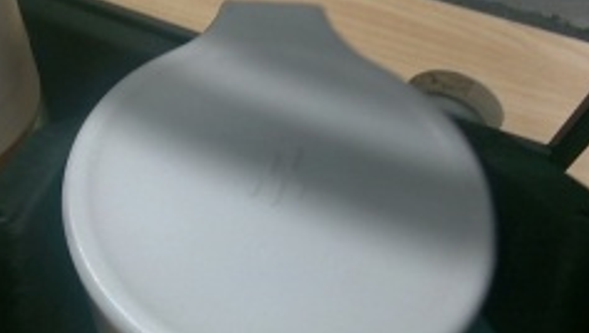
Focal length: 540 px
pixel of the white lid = (284, 202)
